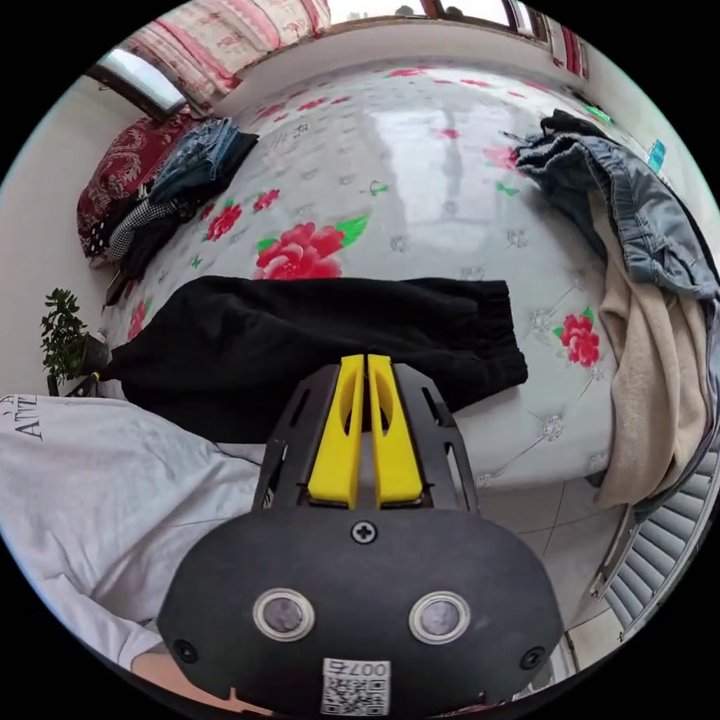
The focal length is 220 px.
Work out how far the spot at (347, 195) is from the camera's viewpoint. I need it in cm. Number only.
51.5

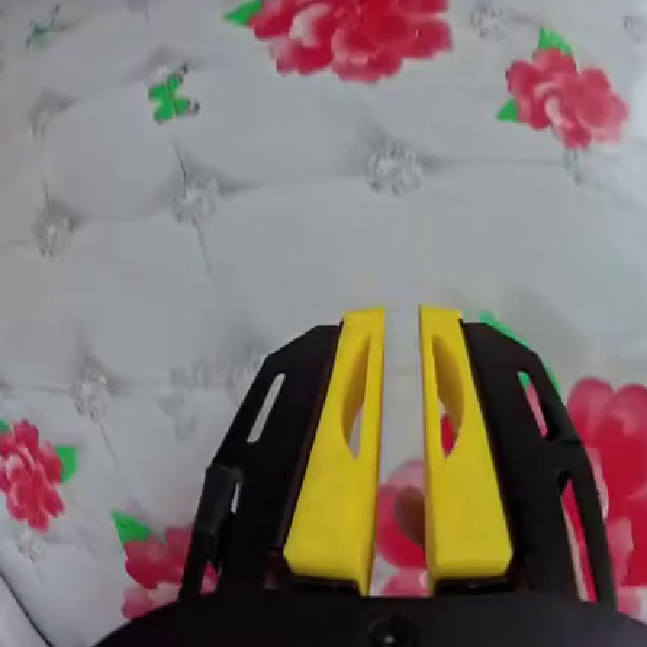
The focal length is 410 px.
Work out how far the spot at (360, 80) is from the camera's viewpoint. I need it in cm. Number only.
32.1

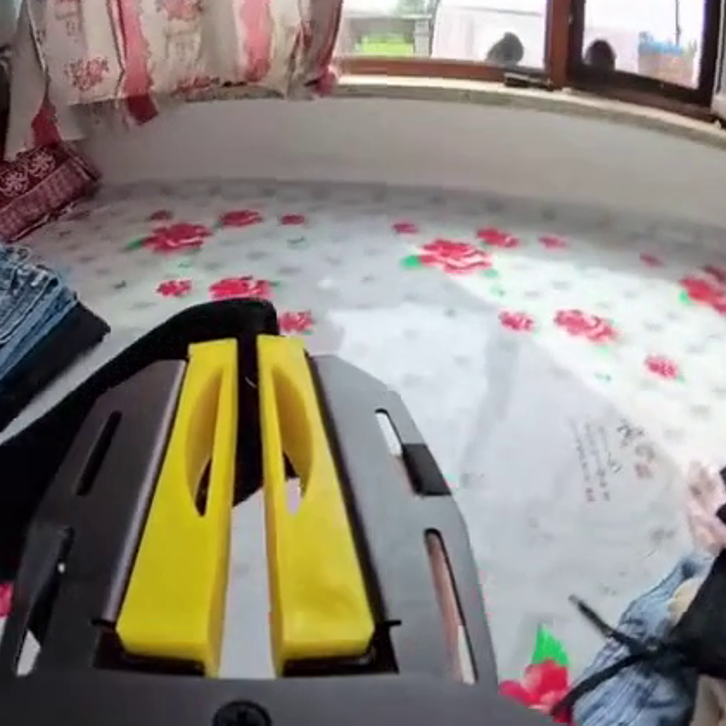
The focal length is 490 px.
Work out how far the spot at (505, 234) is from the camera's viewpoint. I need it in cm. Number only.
193.0

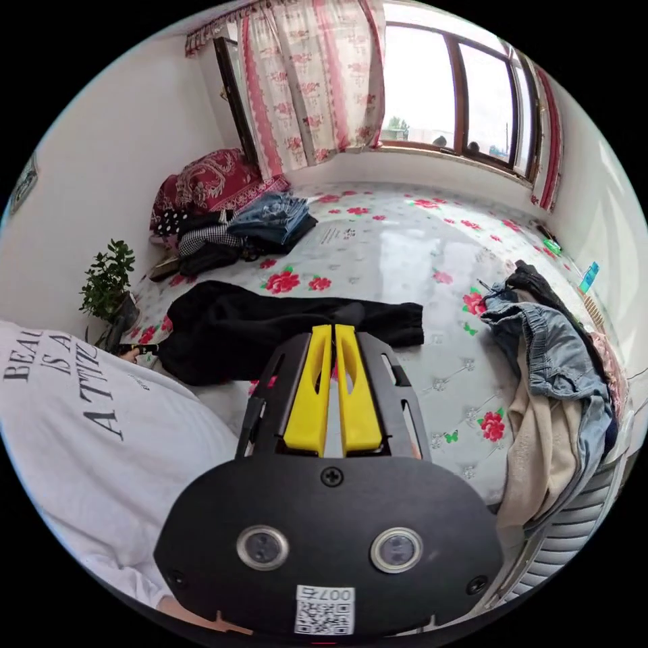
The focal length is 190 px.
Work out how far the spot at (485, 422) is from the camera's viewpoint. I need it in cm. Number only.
47.7

